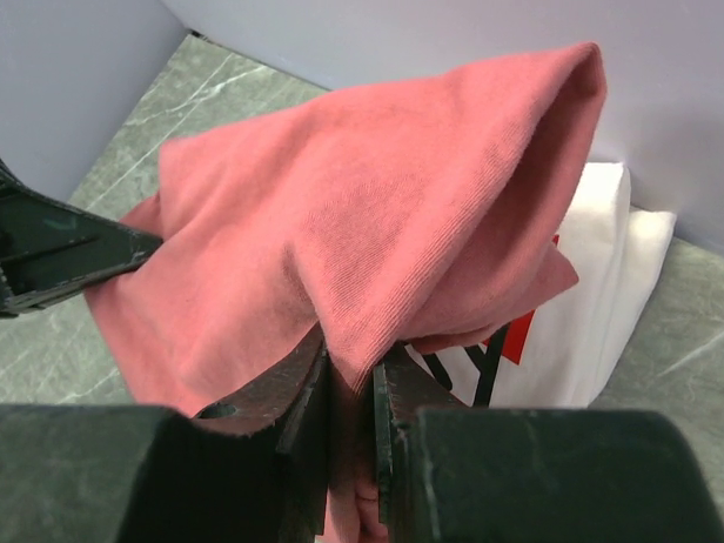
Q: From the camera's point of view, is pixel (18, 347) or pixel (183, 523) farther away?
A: Pixel (18, 347)
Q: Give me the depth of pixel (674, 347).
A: 211 mm
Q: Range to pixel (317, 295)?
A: 122 mm
